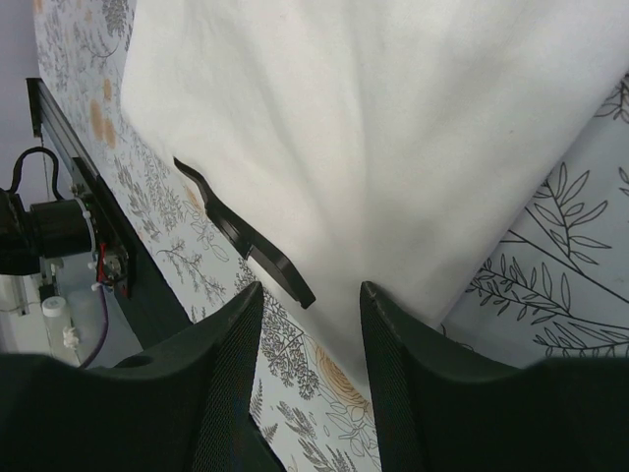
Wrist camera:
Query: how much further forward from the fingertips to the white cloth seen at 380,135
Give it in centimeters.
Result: Counting only the direction the gripper points, the white cloth seen at 380,135 is ahead of the jaw tips by 3.0 centimeters.
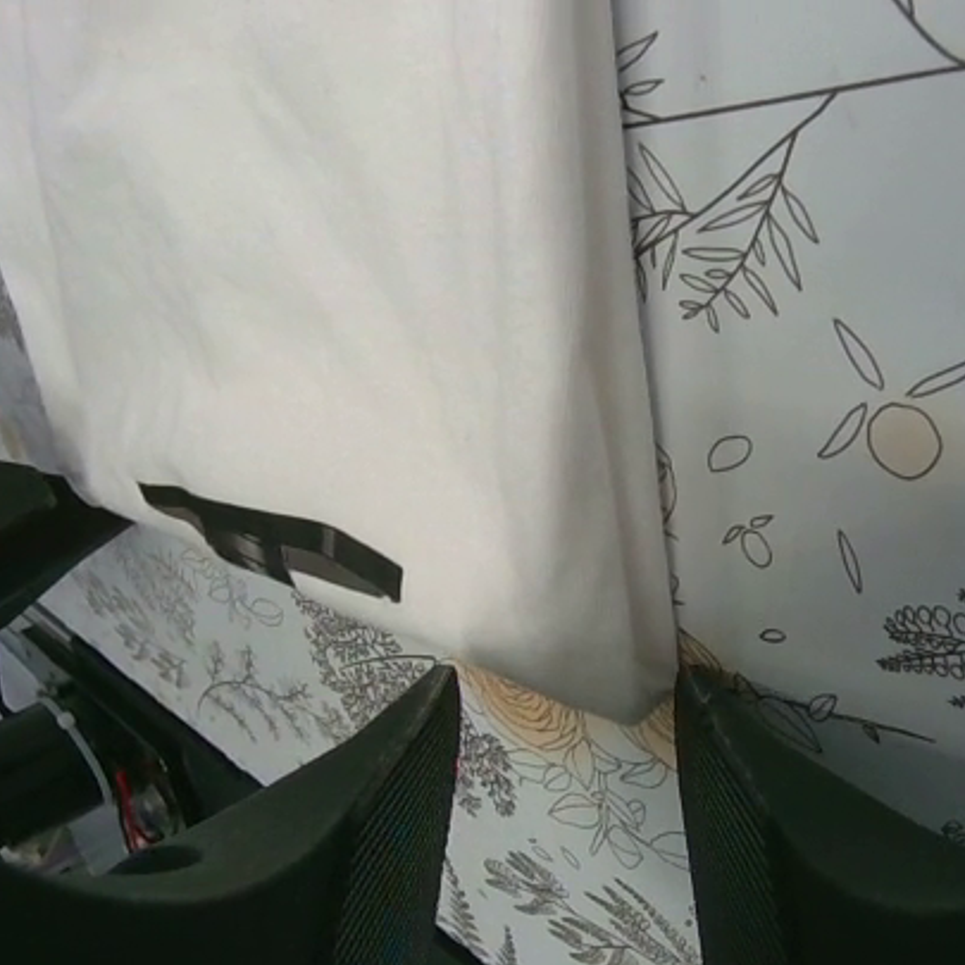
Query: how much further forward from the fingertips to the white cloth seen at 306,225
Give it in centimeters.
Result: Counting only the direction the gripper points, the white cloth seen at 306,225 is ahead of the jaw tips by 6.0 centimeters.
